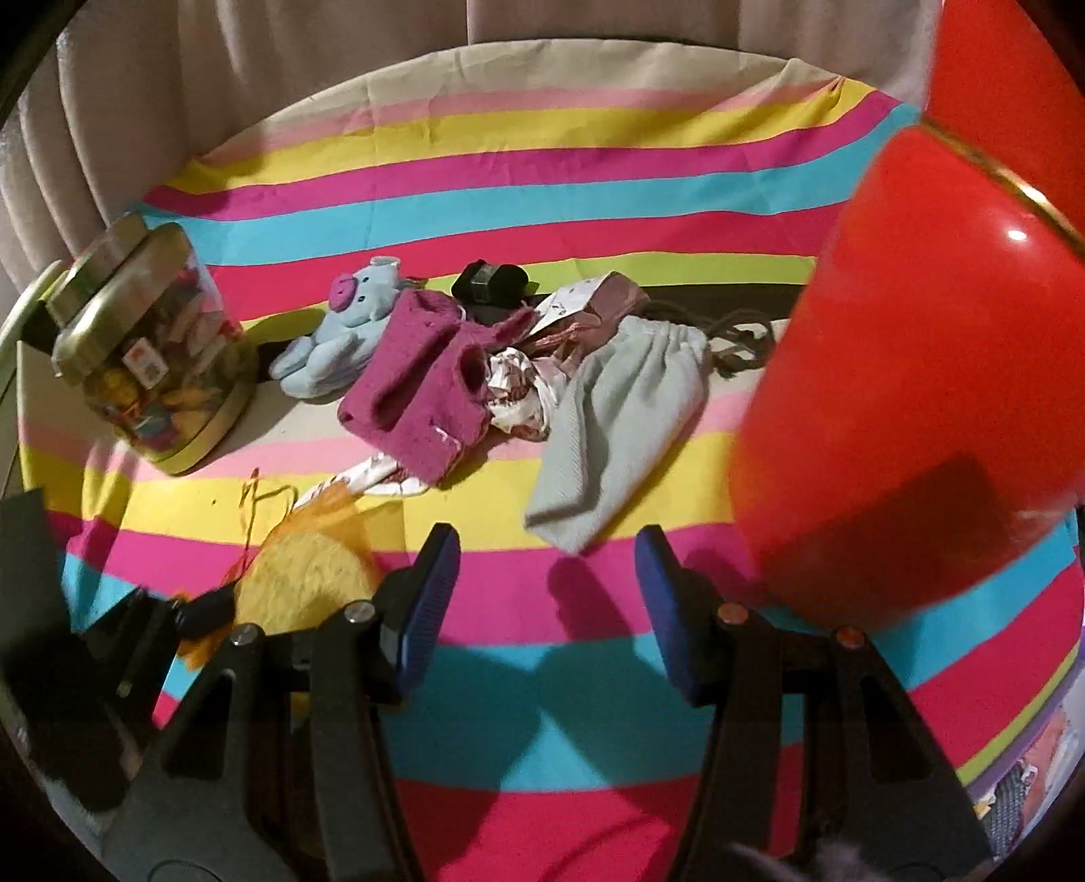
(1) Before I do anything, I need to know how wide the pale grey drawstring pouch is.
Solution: 5.3 centimetres.
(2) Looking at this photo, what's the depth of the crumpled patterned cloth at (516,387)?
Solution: 19.2 centimetres.
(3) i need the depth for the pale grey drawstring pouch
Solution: 18.8 centimetres.
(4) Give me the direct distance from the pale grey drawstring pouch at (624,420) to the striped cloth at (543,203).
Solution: 26.6 centimetres.
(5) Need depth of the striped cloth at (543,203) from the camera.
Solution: 35.4 centimetres.
